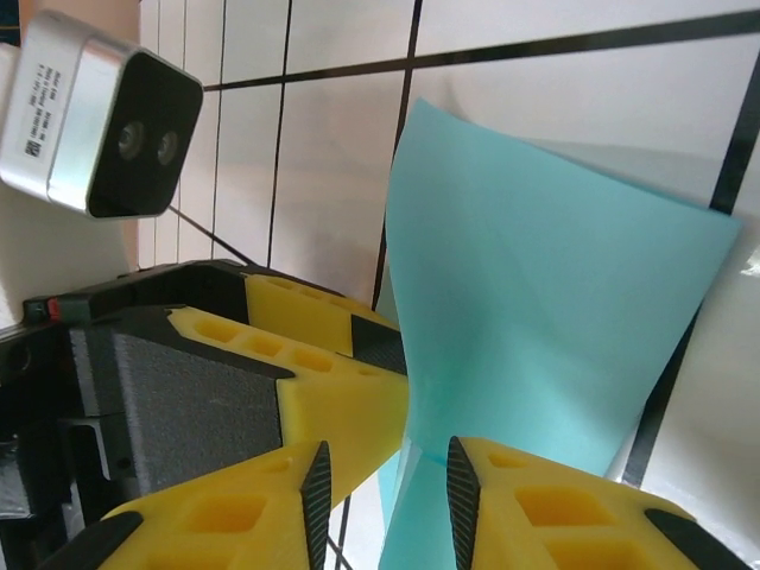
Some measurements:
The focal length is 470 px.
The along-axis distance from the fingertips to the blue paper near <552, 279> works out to 0.036 metres.
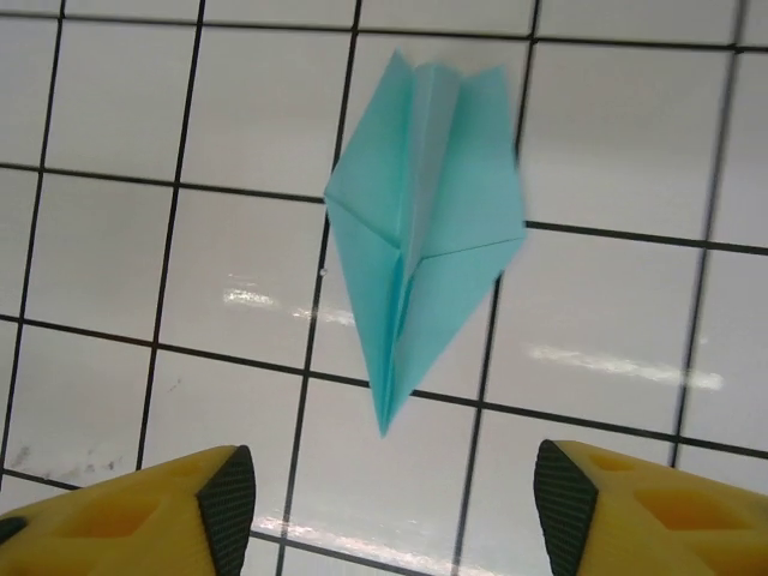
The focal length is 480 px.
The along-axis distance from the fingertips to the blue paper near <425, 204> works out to 0.174 metres.
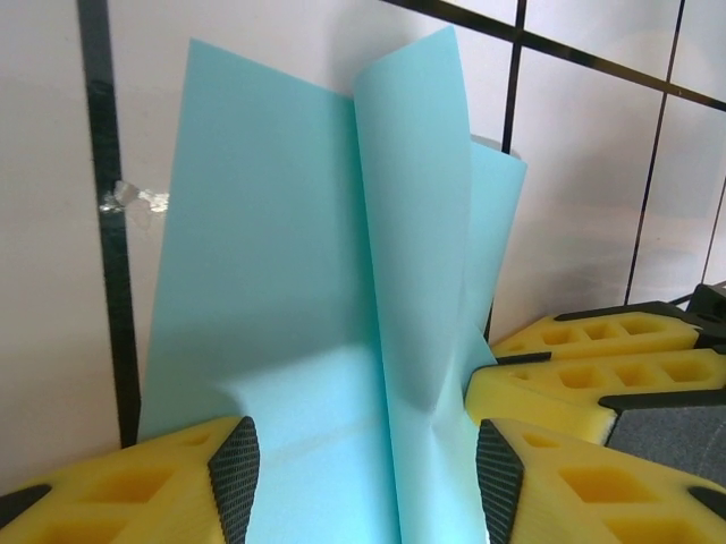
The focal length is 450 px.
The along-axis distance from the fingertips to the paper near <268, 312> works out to 0.010 metres.
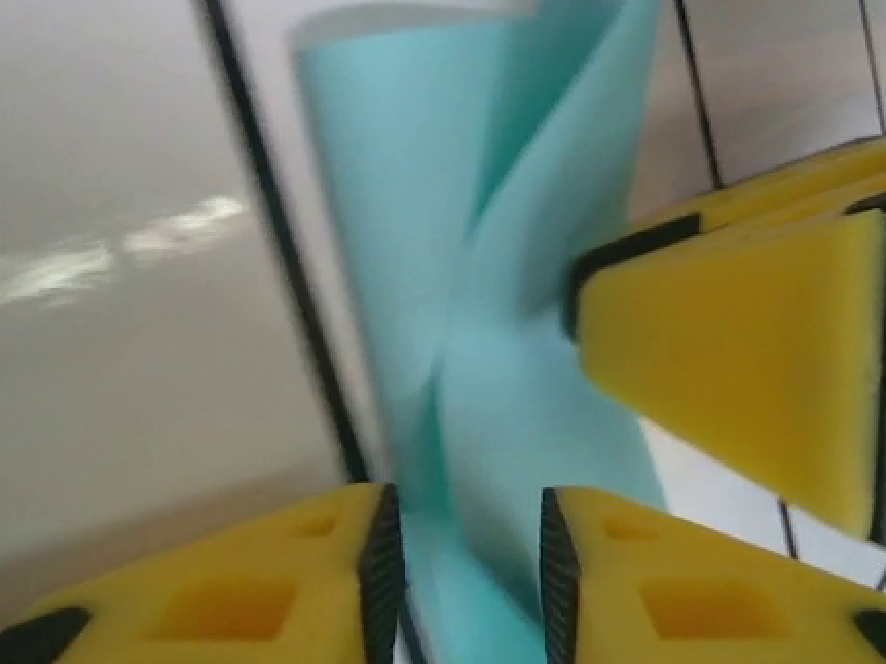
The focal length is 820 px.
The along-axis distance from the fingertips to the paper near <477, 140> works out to 0.043 metres.
